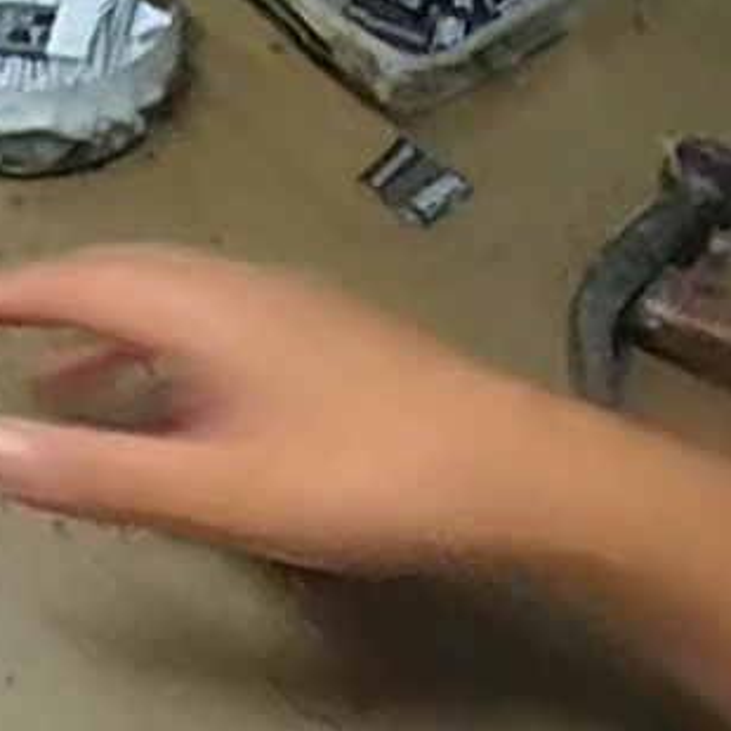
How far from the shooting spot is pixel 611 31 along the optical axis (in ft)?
1.822

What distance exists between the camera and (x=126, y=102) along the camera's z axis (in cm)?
48.5

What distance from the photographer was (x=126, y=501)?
32.3 cm

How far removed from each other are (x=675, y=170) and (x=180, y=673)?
0.212 metres

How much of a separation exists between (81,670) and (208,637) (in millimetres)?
33

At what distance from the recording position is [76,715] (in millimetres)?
386

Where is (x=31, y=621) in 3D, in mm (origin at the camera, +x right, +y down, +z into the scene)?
(-85, 65, 399)

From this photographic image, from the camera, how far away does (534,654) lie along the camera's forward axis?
39.9cm

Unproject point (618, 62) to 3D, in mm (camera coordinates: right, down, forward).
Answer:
(89, -106, 549)

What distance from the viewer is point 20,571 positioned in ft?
1.335

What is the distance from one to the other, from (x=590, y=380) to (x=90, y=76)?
0.593 feet

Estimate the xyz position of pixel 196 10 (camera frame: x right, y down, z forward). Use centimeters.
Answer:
(-5.9, -12.4, 54.0)

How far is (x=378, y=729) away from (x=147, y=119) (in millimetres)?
221

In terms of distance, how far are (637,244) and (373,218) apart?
8.4 centimetres

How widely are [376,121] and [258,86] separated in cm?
4.5

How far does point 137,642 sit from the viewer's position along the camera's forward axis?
400 mm

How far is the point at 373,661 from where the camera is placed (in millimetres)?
401

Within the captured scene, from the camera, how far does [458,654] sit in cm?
40.2
